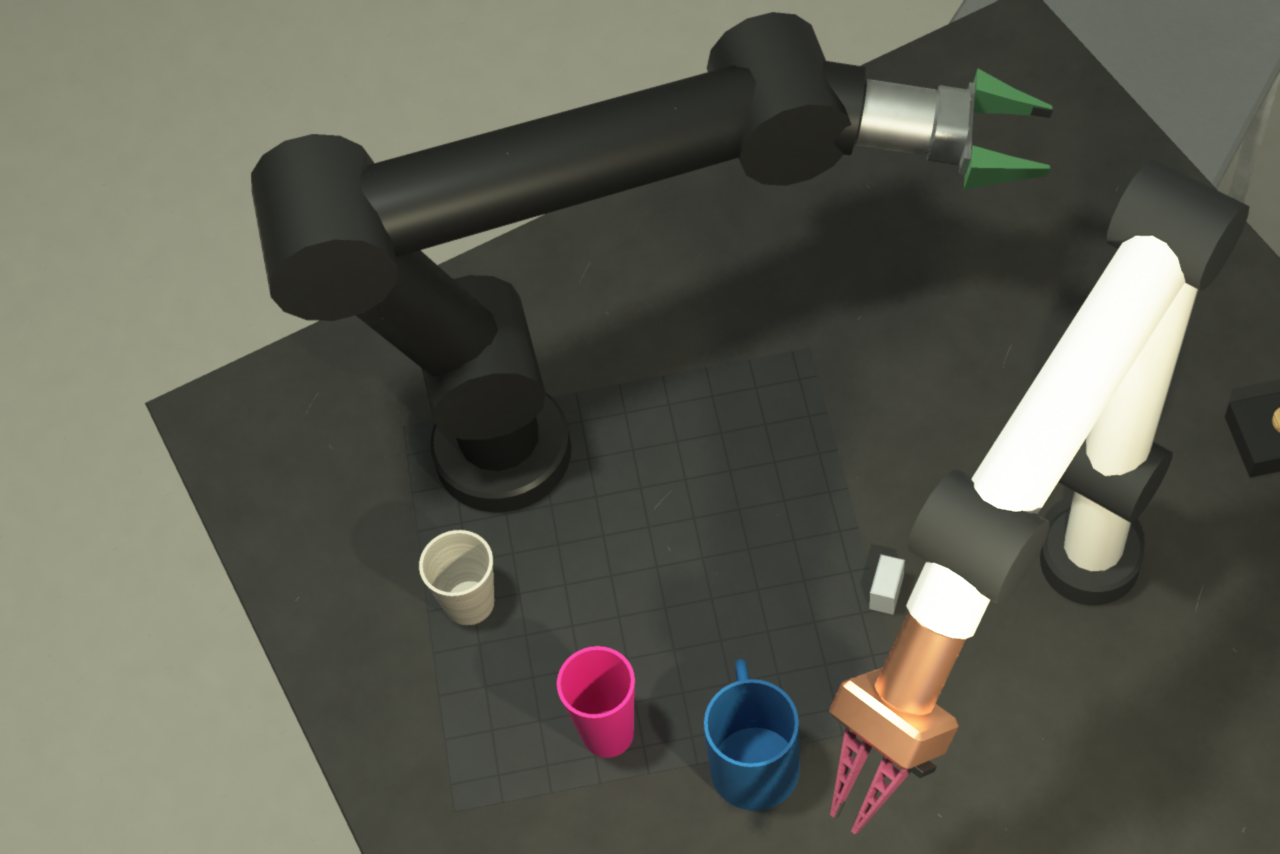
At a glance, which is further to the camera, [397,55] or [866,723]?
[397,55]

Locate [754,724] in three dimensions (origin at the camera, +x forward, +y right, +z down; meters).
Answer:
(1.781, 0.102, 0.266)

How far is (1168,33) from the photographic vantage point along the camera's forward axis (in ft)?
9.10

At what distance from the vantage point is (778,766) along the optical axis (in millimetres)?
1681

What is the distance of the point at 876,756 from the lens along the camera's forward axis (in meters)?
1.77

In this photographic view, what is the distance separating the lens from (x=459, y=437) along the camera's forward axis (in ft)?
5.97

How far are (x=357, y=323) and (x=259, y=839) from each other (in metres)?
0.98

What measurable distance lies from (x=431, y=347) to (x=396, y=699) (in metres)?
0.34

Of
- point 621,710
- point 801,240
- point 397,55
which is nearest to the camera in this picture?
point 621,710

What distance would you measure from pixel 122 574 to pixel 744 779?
1.56 meters

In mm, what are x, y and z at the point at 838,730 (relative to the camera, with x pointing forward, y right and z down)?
(1784, 178, 272)

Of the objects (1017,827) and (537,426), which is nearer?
(1017,827)

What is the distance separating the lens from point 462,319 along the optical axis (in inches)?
68.03

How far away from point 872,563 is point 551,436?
33.2cm

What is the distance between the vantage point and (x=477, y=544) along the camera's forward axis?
1.83m

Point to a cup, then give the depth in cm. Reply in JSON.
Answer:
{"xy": [599, 693], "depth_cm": 178.1}

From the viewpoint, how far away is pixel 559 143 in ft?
5.42

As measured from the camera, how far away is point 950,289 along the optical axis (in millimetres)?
2028
